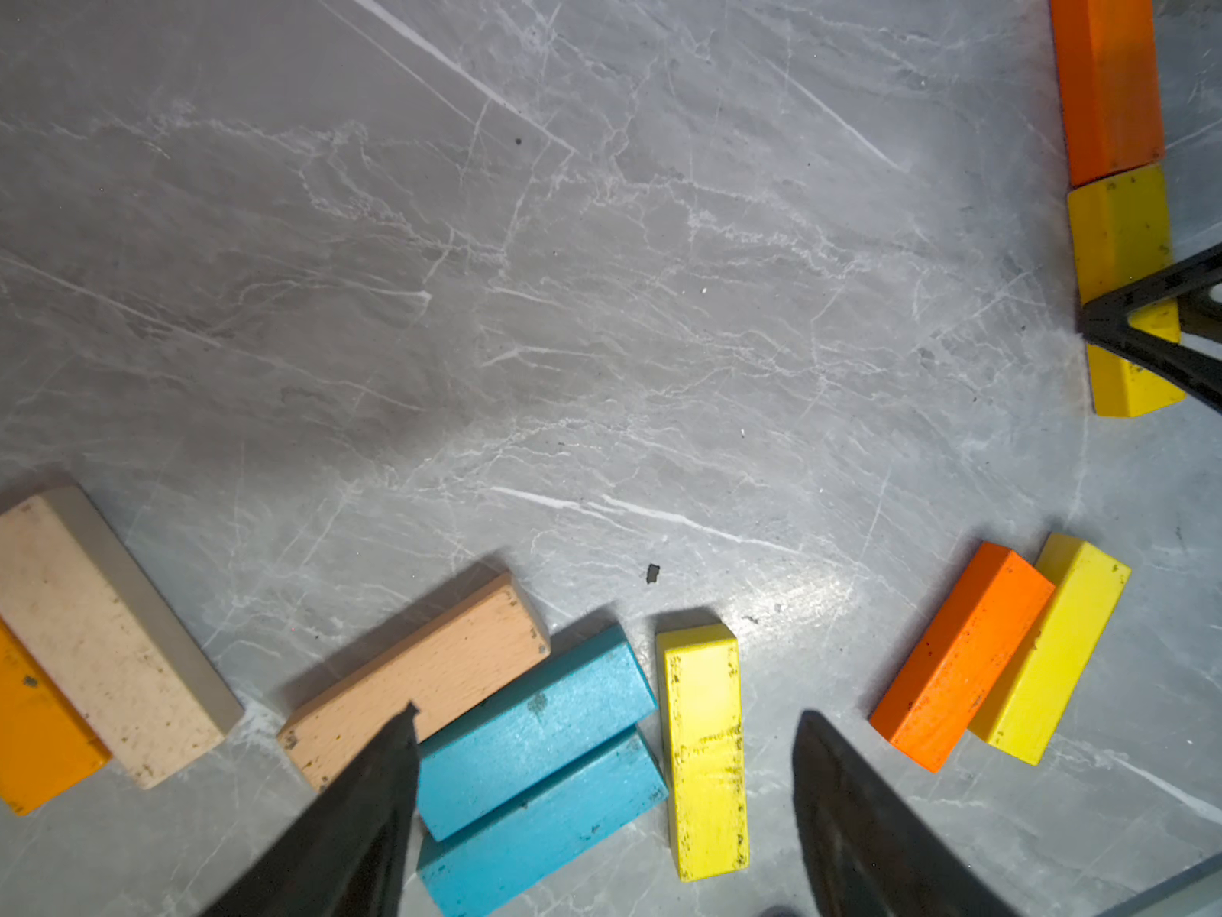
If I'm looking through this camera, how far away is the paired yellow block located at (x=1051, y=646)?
8.5 inches.
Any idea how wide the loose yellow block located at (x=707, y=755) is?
1.2 inches.
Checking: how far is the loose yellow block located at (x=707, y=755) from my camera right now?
7.7 inches.
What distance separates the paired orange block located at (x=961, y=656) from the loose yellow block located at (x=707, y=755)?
4.4 inches.
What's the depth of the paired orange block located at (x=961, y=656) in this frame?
8.3 inches.
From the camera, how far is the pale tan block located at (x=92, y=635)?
6.1 inches.
